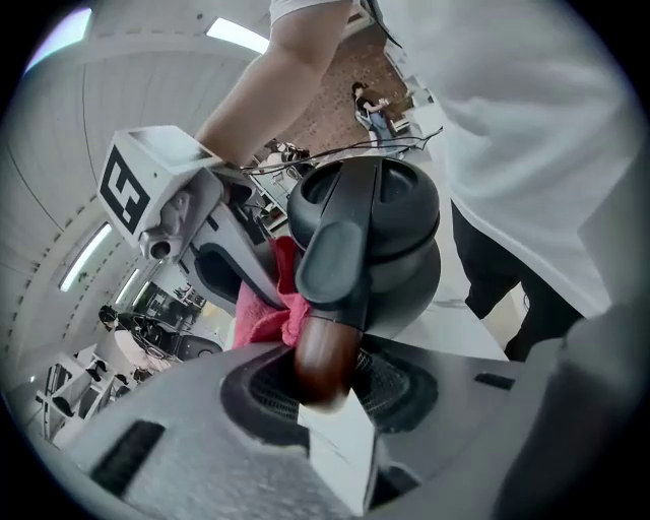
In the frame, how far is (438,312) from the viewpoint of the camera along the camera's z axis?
0.191 meters

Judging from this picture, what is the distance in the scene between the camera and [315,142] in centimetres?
291.2

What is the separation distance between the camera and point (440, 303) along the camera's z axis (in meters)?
0.196

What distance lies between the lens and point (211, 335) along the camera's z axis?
8.363 ft

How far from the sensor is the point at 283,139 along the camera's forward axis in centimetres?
294.2

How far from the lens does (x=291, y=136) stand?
113.11 inches

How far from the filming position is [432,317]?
19.2 cm
